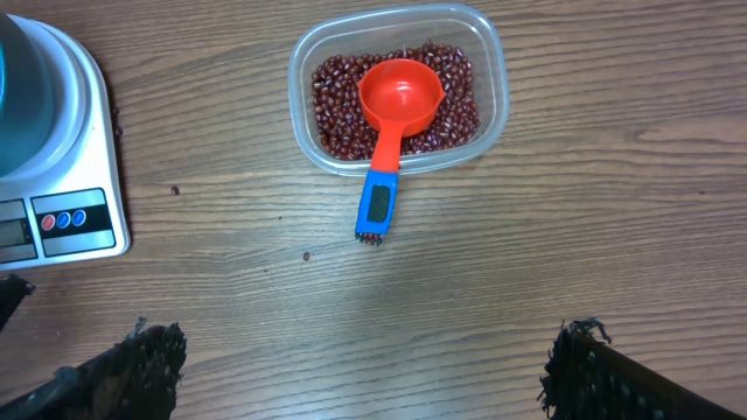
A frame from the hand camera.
Measured against the claw, the orange scoop lies right.
The fingertips would come level with the bowl at pixel <377, 30> after a forward move of 24.7 cm.
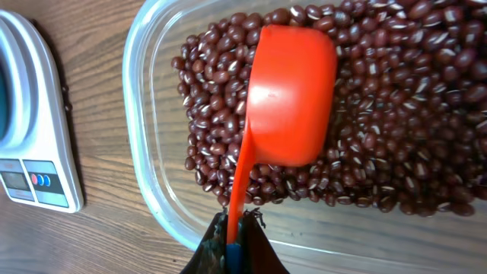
Measured against the claw, the scale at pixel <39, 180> lies left.
The fingertips would come level with the scale after a forward move of 15.8 cm.
